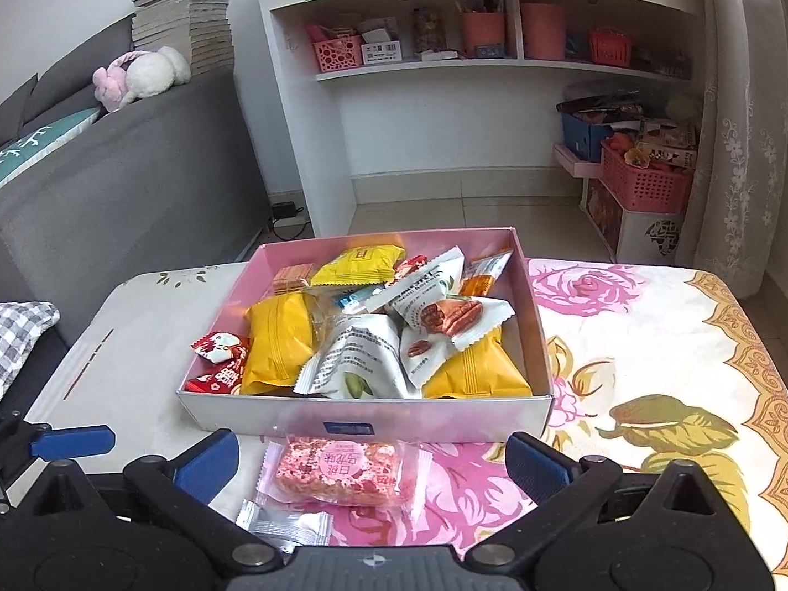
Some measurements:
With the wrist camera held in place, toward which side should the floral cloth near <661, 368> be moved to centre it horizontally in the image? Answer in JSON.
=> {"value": "left"}
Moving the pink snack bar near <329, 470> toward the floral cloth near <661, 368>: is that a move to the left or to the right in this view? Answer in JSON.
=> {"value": "right"}
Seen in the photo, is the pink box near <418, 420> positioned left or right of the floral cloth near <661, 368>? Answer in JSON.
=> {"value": "left"}
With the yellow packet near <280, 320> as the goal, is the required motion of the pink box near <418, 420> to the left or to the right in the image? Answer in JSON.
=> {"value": "left"}
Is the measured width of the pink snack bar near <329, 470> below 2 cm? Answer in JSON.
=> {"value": false}
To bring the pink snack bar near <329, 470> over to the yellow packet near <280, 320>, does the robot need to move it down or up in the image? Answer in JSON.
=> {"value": "up"}
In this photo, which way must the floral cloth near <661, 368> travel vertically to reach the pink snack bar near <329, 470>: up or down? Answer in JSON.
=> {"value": "down"}
